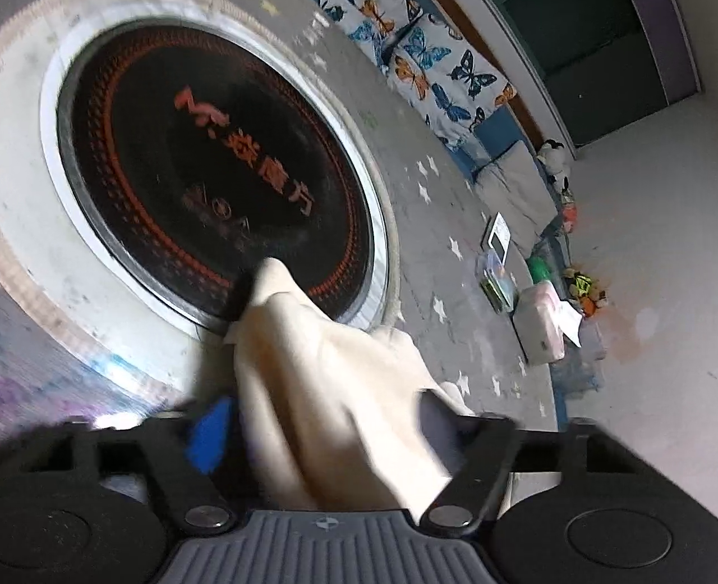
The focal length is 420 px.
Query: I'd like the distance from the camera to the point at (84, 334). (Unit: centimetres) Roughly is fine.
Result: 12 cm.
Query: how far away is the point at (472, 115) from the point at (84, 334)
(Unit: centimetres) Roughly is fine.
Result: They're about 207 cm apart.
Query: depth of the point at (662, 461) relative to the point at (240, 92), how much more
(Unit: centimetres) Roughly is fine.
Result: Around 128 cm deeper.
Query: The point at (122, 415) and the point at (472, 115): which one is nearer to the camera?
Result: The point at (122, 415) is closer to the camera.
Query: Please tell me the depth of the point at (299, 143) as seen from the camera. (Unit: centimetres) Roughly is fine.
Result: Approximately 28 cm.
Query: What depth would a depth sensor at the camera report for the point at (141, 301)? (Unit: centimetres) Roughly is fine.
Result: It's roughly 15 cm from the lens.
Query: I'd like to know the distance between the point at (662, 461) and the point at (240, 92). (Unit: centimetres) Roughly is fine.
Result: Around 227 cm, point to point.
